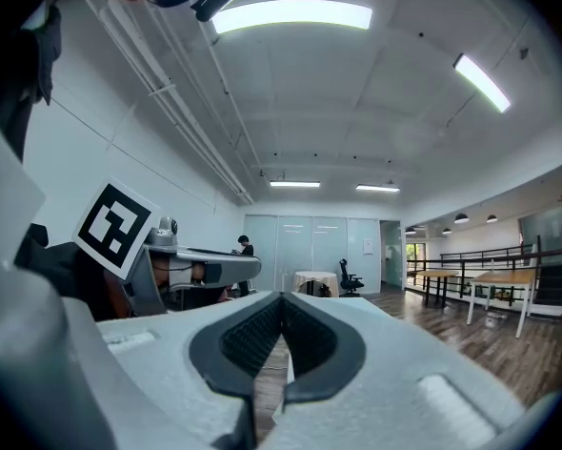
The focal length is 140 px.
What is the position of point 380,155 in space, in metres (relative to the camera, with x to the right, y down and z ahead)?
(2.617, -1.807, 3.081)

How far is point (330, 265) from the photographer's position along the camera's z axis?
3.995 metres

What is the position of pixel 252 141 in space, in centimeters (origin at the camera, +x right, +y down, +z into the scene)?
(-67.5, -198.1, 308.3)

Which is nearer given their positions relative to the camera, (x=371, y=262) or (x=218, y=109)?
(x=218, y=109)

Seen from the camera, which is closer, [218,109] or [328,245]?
[218,109]

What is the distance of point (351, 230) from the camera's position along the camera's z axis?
4.152 meters

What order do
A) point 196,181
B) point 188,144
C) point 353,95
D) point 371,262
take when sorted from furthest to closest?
point 371,262
point 196,181
point 188,144
point 353,95

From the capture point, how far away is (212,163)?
2.392 m

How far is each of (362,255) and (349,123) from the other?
358.4 centimetres

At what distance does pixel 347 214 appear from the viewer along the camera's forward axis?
4.252 meters

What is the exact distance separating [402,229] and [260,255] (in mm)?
4782

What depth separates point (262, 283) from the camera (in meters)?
4.042

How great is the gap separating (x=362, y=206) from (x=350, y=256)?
5.553 feet

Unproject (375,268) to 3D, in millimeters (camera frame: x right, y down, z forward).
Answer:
(2923, 1359, 3871)

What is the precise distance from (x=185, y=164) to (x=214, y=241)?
1808 millimetres

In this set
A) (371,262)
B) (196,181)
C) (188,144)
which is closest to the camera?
(188,144)

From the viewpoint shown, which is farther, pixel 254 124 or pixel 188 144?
pixel 254 124

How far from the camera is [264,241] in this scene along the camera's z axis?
4.273 metres

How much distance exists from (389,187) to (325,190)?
1.925m

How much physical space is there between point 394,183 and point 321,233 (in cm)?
304.8

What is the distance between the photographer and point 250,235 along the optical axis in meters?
4.356

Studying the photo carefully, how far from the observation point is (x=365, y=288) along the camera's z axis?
3.791 metres

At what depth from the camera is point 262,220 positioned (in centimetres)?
440.6
